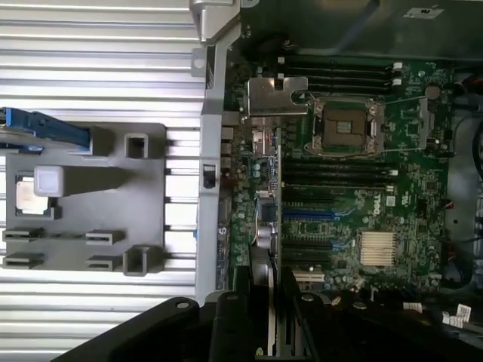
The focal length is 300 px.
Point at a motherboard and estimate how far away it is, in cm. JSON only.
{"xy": [361, 176], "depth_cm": 38.4}
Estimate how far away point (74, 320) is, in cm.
42.2
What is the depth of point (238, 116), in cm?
35.8
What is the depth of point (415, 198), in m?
0.39
